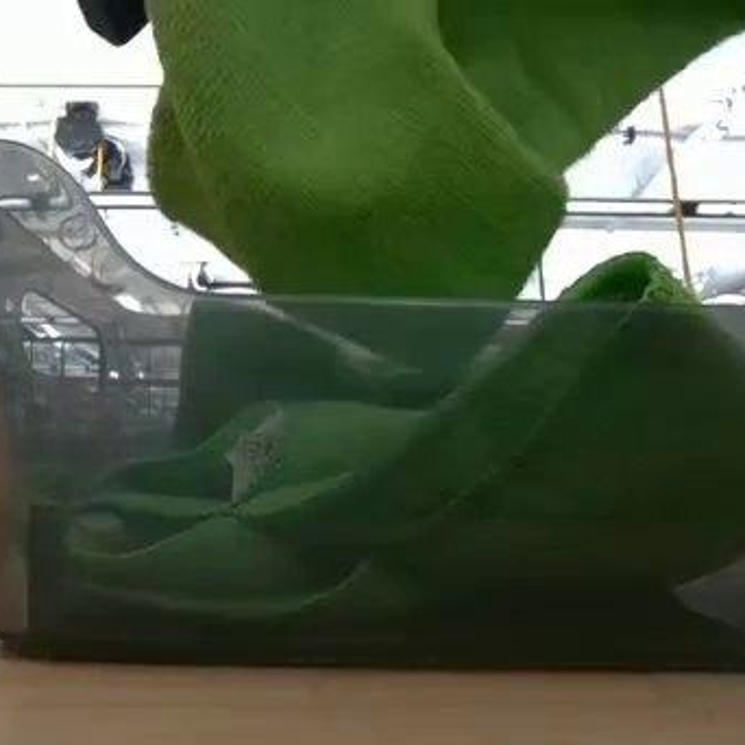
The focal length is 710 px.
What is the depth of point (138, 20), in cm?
26.9
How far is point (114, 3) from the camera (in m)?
0.253
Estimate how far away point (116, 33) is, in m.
0.263
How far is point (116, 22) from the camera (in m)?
0.260
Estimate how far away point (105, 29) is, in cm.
26.2
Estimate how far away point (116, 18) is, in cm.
25.8
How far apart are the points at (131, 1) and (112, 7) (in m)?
0.021
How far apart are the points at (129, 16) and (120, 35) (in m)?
0.009
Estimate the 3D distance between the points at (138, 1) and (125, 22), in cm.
1.1
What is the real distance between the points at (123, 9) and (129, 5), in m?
0.003
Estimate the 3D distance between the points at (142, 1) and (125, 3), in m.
0.007
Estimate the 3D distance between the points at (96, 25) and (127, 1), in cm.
1.7
